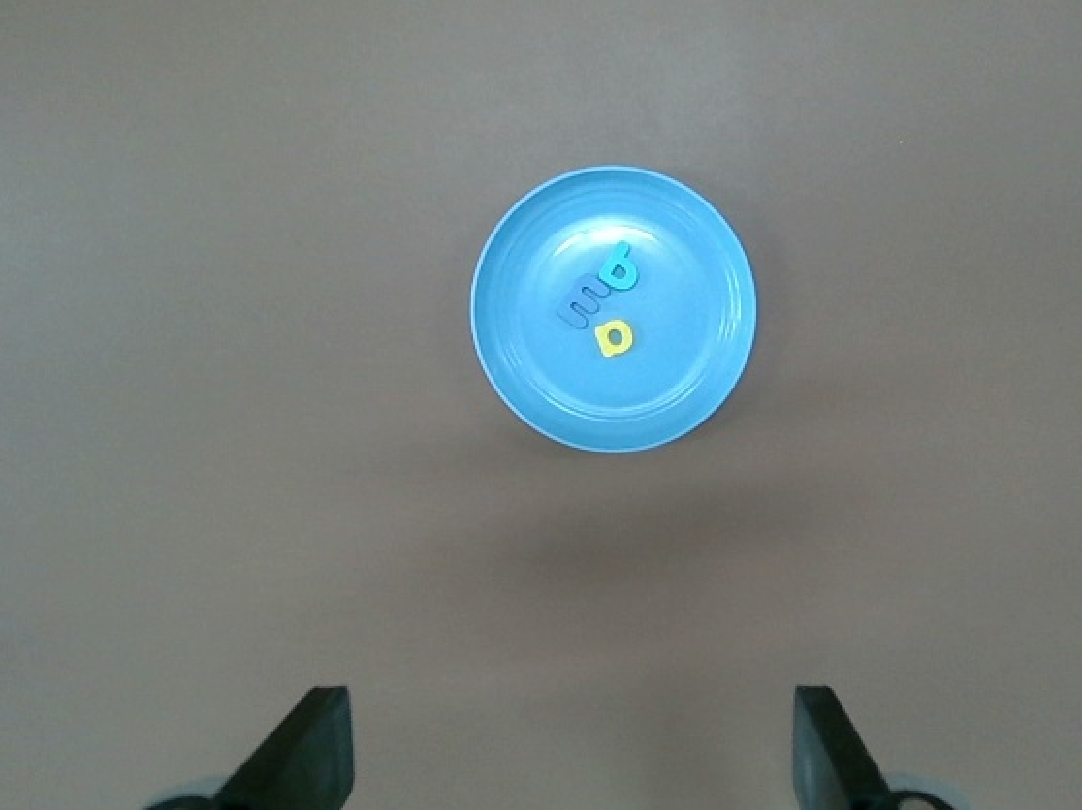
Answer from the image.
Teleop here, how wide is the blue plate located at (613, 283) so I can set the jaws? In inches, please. About 7.7 inches.
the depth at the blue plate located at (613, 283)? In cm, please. About 53.0 centimetres from the camera.
